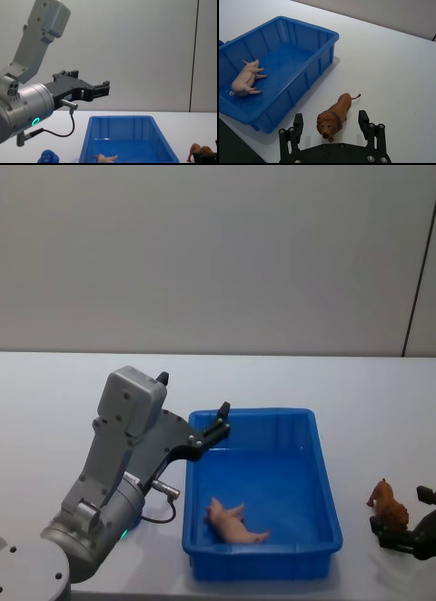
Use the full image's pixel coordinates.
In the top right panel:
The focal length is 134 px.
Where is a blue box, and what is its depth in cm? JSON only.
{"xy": [320, 31], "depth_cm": 30.1}
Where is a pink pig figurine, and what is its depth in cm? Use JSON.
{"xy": [247, 77], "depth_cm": 25.7}
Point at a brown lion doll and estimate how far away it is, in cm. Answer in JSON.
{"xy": [334, 113], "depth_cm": 17.2}
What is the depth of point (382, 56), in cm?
35.6
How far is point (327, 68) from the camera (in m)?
0.32
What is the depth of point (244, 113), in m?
0.17
